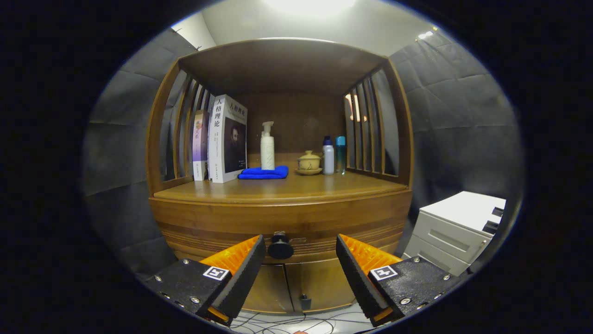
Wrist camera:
Say whether point 200,91 sits closer to the lens than point 350,211 does. True or false?
false

Tell me the distance between the camera and point 287,79. [cm]
I'd say 41.7 cm.

Distance of point 202,151 from the lens? [cm]
I'd say 36.9 cm.

Distance of point 318,228 from camera < 10 cm? True or false?
false

Say the depth of point 358,222. [cm]
Approximately 23.8 cm.

distance from camera to point 299,269? [cm]
22.4 cm or so.

